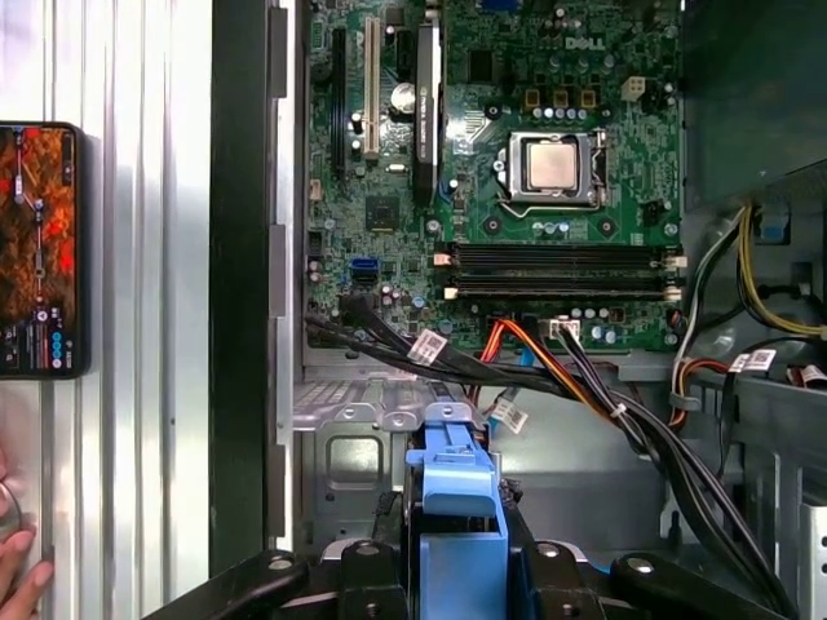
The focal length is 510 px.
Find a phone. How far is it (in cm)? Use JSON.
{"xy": [39, 247], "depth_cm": 32.5}
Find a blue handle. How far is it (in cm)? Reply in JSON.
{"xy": [452, 510], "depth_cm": 12.3}
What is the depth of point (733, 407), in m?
0.273
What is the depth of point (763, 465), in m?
0.328
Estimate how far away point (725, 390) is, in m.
0.273
